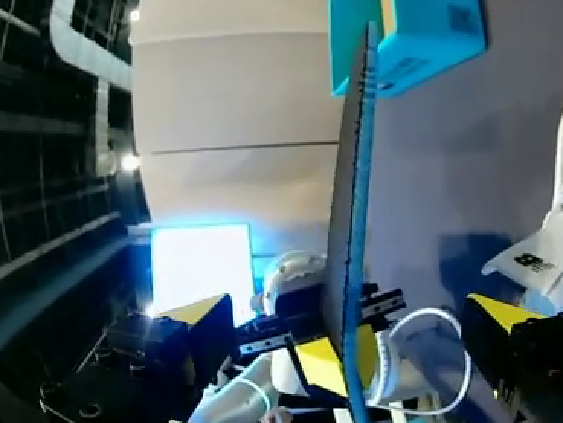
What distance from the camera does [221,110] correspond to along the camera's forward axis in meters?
1.805

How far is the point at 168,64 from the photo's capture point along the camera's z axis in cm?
167.5

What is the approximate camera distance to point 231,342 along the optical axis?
11.6cm

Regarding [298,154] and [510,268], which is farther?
[298,154]

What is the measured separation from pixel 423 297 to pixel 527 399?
63.0cm

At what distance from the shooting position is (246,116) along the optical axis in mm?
1826

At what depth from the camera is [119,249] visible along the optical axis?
18.114ft

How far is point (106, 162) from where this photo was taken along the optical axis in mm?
5088

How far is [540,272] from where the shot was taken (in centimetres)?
13.0

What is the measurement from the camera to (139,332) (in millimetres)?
81

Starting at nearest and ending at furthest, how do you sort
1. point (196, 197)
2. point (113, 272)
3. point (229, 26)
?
1. point (229, 26)
2. point (196, 197)
3. point (113, 272)

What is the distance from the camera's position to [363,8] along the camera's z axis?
2.134ft

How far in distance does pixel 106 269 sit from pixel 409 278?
566.0 centimetres

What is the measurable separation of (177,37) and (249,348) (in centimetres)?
182.3

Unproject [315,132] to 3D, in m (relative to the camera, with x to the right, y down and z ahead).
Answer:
(0.195, -0.476, 1.885)

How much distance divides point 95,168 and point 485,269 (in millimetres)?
5843

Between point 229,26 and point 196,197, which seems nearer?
point 229,26

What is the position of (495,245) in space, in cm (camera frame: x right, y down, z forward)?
(28.9, 5.3, 37.0)

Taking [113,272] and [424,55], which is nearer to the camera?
[424,55]

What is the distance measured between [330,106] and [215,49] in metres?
0.762

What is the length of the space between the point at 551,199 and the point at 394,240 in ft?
1.652

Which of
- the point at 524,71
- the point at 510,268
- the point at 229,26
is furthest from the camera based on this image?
the point at 229,26

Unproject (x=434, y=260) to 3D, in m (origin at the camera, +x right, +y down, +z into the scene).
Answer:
(0.285, 0.098, 0.557)
